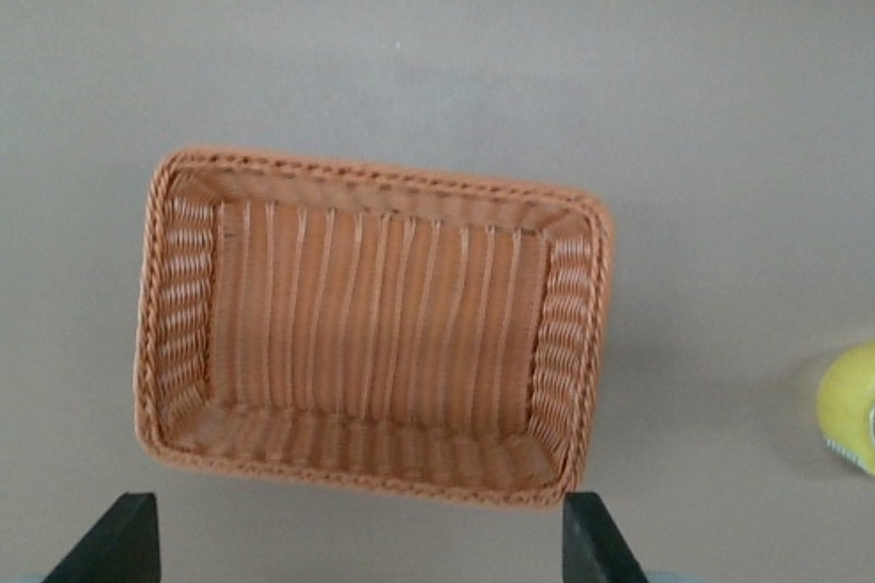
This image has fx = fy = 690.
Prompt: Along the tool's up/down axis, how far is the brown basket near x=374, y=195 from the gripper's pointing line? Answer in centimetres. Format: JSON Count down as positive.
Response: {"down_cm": -7.1}

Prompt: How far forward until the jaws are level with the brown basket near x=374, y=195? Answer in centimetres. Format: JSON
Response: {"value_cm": 36.6}

